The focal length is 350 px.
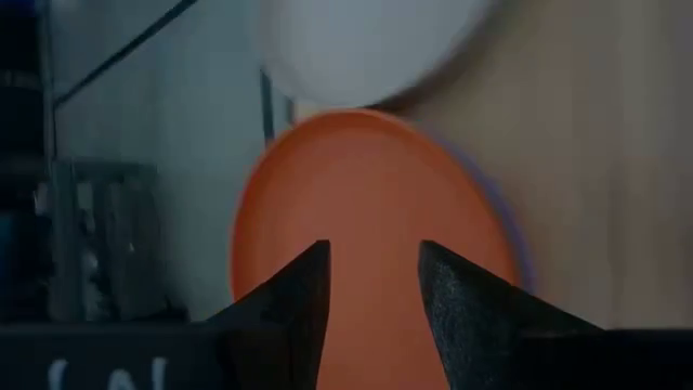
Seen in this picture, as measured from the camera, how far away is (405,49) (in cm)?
22.0

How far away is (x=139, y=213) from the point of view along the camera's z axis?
2.322 metres

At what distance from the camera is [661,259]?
17.9 cm

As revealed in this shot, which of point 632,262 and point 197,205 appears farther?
point 197,205

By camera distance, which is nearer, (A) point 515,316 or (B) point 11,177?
(A) point 515,316

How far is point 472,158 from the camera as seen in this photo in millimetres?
192

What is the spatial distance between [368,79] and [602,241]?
0.170m

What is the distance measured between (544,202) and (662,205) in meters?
0.065

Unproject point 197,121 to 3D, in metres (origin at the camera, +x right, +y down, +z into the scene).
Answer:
(-0.806, -0.407, 1.854)

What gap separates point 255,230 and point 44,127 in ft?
12.355

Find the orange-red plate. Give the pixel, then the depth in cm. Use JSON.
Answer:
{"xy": [368, 206], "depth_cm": 21.8}

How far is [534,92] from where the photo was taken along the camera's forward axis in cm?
17.4

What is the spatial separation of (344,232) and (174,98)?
2108 mm

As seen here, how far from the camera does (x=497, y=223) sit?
0.170 meters

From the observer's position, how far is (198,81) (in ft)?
6.008

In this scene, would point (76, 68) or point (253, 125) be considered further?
point (76, 68)

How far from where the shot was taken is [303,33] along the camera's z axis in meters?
0.267

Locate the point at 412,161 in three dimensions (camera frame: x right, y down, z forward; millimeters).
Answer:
(36, -21, 200)
